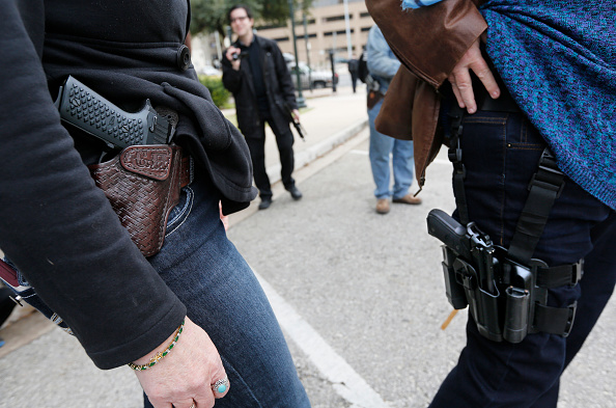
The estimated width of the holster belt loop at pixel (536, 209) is 3.3 centimeters.
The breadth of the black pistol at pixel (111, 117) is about 3.8 centimeters.
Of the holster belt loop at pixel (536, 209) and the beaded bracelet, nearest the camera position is the beaded bracelet.
